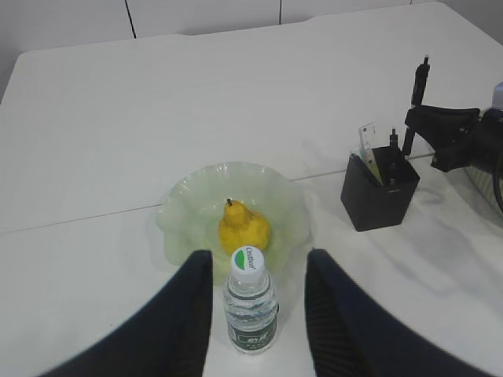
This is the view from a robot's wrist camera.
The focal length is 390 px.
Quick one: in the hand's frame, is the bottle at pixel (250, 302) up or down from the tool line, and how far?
down by 17.8 centimeters

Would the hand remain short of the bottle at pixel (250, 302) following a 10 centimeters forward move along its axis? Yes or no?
yes

